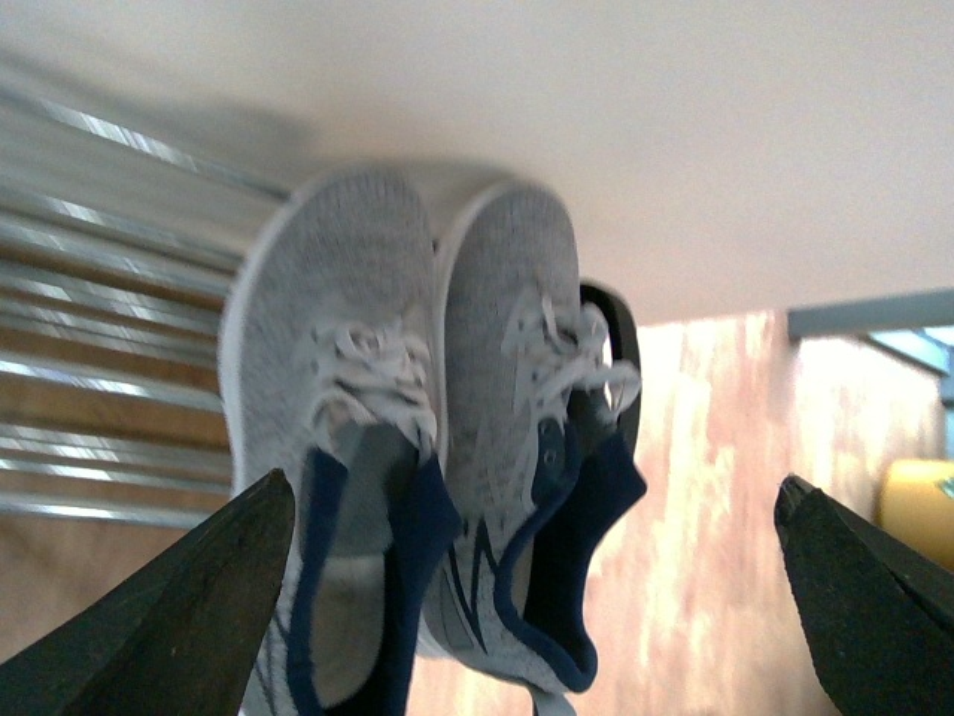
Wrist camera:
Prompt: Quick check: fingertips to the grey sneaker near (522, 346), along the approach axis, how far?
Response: 0.174 m.

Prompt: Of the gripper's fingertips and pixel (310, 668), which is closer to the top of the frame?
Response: The gripper's fingertips.

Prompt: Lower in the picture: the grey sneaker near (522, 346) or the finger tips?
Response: The finger tips.

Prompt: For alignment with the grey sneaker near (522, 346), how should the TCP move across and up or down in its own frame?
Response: Right: 0.013 m, then down: 0.065 m.

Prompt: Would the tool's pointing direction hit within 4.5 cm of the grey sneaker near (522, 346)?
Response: No.

